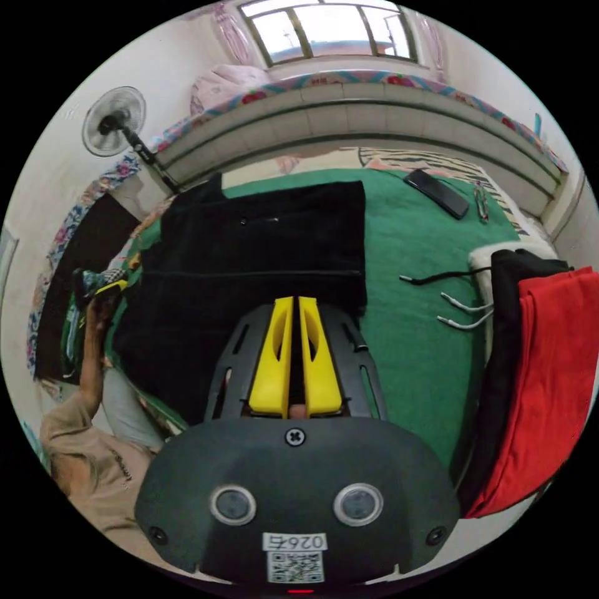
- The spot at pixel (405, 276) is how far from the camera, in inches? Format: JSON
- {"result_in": 12.9}
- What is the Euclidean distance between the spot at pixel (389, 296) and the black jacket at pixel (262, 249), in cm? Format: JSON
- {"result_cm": 31.4}
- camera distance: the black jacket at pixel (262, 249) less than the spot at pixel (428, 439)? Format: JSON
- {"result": false}
